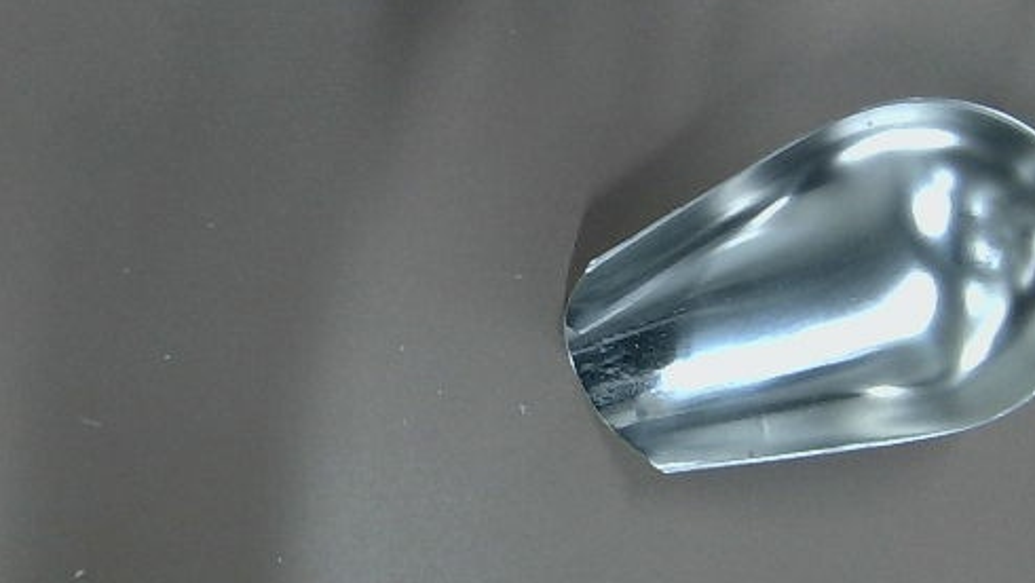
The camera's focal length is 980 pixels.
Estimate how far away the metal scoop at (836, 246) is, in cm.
30.3
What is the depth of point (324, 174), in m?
0.307
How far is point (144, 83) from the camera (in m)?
0.304
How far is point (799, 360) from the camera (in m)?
0.298
